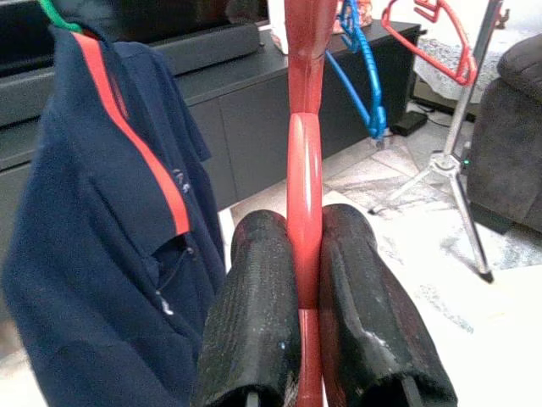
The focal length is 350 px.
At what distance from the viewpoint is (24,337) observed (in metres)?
0.232

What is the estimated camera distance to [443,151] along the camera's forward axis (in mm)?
933

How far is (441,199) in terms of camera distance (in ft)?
4.250

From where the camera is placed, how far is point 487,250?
43.34 inches

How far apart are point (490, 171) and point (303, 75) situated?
3.818 feet

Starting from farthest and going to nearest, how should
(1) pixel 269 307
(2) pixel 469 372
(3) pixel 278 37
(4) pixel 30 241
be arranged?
1. (3) pixel 278 37
2. (2) pixel 469 372
3. (4) pixel 30 241
4. (1) pixel 269 307

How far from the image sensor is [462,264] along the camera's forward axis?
1.065m

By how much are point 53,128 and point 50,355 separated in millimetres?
161

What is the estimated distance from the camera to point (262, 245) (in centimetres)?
7.7

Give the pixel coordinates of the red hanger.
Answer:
[303, 161]

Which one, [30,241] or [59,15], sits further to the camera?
[59,15]

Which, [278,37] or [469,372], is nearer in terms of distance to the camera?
[469,372]

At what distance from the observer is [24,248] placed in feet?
0.750

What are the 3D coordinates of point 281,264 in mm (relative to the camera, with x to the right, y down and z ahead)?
(1, 12, 72)

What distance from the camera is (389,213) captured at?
49.65 inches

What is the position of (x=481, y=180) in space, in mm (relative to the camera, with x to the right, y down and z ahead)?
(653, -74, 1097)

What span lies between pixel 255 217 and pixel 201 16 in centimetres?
107.0

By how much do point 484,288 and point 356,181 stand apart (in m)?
0.596
